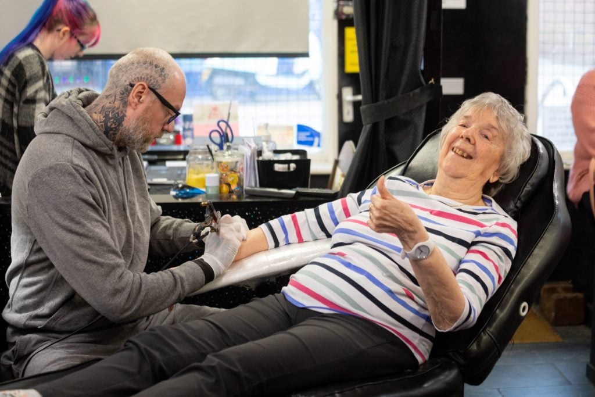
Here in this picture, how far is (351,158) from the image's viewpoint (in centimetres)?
282

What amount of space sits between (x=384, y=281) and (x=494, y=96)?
2.35ft

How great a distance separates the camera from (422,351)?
1.62 meters

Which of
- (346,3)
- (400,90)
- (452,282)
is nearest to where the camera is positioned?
(452,282)

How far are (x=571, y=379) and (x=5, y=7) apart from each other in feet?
11.4

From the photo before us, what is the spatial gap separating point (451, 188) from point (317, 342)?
25.3 inches

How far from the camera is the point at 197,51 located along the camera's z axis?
3816 millimetres

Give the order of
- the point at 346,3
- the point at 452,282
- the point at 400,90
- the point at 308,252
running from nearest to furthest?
the point at 452,282
the point at 308,252
the point at 400,90
the point at 346,3

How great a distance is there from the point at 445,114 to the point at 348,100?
570 mm

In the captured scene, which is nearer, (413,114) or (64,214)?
(64,214)

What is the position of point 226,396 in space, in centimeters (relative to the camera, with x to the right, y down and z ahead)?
(-15, 41, 138)

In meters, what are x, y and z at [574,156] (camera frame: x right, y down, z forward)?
(1.37, -0.21, 3.27)

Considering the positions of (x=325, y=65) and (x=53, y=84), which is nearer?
(x=53, y=84)

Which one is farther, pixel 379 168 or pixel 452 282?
pixel 379 168

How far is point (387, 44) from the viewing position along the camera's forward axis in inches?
97.7

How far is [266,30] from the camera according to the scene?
3.80m

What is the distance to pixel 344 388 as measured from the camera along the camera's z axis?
1.45m

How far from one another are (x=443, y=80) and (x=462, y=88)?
12 centimetres

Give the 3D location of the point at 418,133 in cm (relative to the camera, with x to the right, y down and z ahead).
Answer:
(46, -25, 252)

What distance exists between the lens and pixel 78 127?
1.68 meters

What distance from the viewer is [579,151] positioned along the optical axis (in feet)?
10.5

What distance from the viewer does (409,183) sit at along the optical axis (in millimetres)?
1973

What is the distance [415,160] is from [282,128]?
6.13 ft
